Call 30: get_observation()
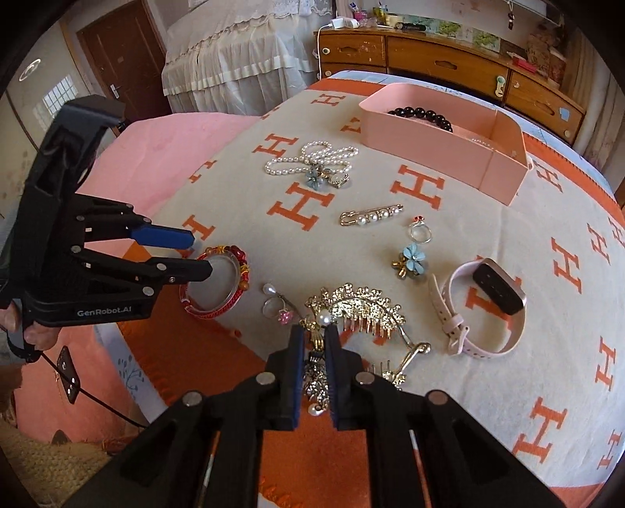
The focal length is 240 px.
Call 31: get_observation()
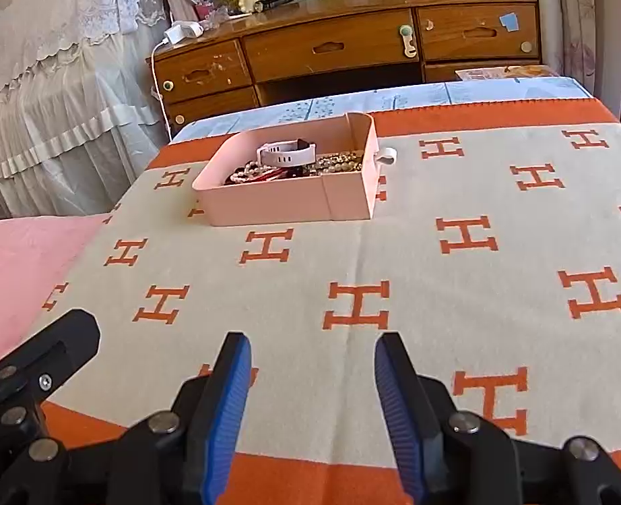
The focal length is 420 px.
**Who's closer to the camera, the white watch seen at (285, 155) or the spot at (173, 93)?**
the white watch seen at (285, 155)

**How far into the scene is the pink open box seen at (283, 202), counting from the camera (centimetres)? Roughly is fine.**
approx. 37 cm

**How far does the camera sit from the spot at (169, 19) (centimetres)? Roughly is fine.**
approx. 130 cm

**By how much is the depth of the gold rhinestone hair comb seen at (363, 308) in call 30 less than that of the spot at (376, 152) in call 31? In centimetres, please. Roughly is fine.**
26 cm

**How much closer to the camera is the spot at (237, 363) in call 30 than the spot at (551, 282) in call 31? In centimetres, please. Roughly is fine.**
11 cm

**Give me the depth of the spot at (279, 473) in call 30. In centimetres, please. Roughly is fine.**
approx. 11 cm

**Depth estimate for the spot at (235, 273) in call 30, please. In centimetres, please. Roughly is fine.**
approx. 18 cm

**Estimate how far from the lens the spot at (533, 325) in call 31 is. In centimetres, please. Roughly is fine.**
approx. 24 cm

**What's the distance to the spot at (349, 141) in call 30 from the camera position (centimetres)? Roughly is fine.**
approx. 24 cm

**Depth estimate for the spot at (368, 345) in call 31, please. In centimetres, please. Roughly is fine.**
approx. 26 cm

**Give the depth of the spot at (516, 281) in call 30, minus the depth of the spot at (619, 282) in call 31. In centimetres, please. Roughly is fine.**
-10 cm

